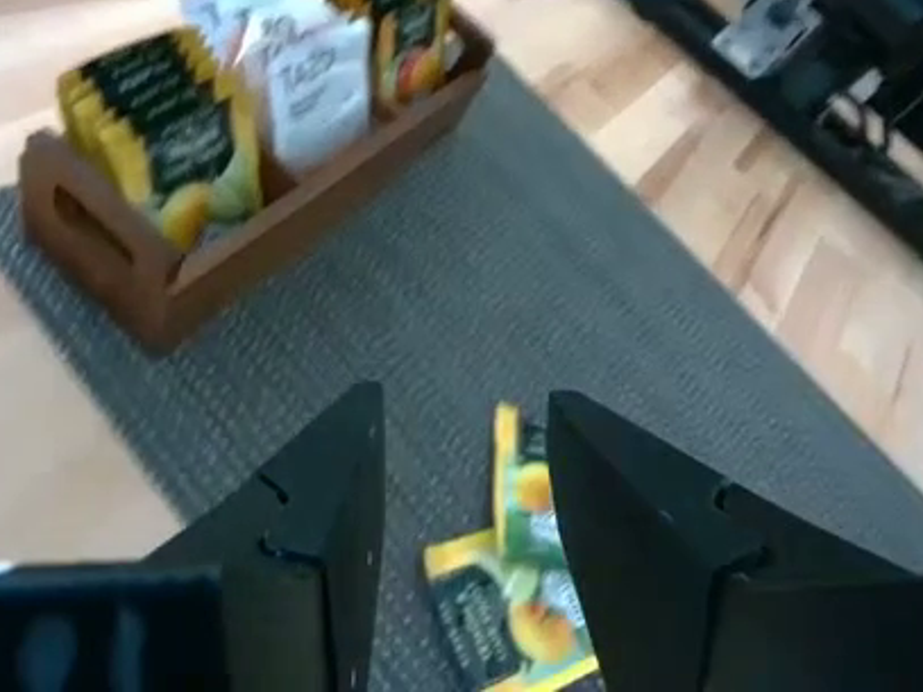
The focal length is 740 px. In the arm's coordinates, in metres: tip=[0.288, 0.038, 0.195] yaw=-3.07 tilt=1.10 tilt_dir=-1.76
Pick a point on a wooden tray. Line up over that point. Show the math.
Wooden tray: pixel (164, 287)
Going straight down, the gripper lands at: (185, 673)
Gap right in the picture ≈ -0.041 m
Gap up in the picture ≈ 0.113 m
Picture right, in the arm's axes = (cos(yaw), sin(yaw)) = (cos(-3.07), sin(-3.07)) = (-0.997, -0.072)
Picture up, in the arm's axes = (-sin(yaw), cos(yaw)) = (0.072, -0.997)
Move = gap right × picture right + gap up × picture up = -0.041 × (-0.997, -0.072) + 0.113 × (0.072, -0.997) = (0.049, -0.110) m
Target = tip + move = (0.288, 0.038) + (0.049, -0.110) = (0.337, -0.072) m
Length of the move = √(0.049² + (-0.110)²) = 0.120 m
Lined up before the move (within 0.02 m)? 0.120 ≥ 0.02, so no
